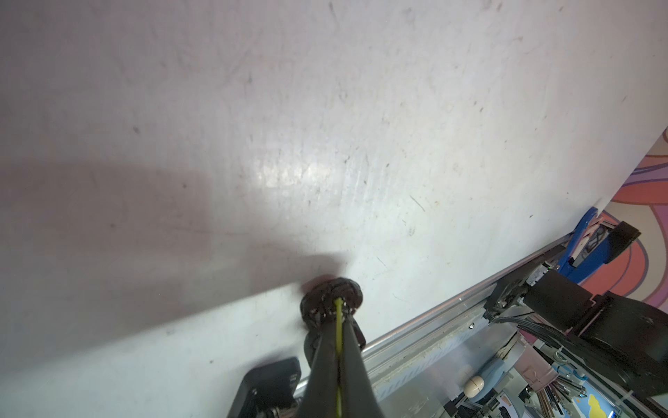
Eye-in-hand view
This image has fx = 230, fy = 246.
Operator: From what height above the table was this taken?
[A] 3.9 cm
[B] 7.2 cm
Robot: [B] 7.2 cm
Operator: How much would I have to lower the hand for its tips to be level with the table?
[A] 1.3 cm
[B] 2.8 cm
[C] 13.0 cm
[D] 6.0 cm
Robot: [B] 2.8 cm
